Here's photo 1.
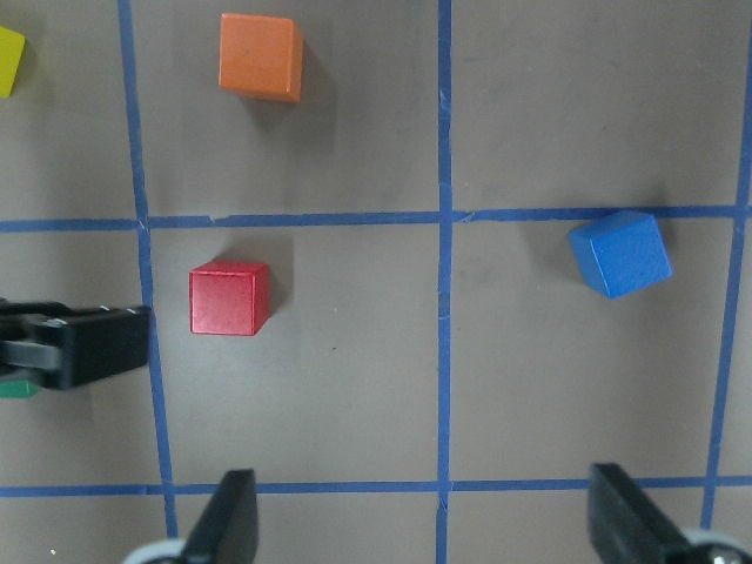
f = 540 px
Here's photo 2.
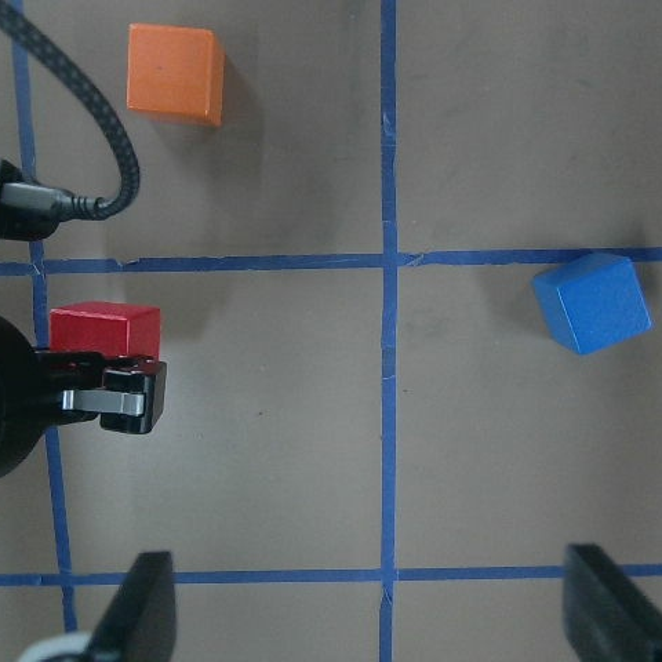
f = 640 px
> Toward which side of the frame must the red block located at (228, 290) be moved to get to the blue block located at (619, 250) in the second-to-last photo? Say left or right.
Right.
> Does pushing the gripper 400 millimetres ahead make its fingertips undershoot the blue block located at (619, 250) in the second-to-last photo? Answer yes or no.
No.
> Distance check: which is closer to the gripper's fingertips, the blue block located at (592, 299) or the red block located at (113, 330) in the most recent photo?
The red block.
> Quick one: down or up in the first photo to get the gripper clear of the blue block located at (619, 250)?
Down.
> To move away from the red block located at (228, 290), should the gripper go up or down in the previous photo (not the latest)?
Down.
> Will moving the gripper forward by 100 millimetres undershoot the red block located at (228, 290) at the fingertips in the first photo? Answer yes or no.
Yes.
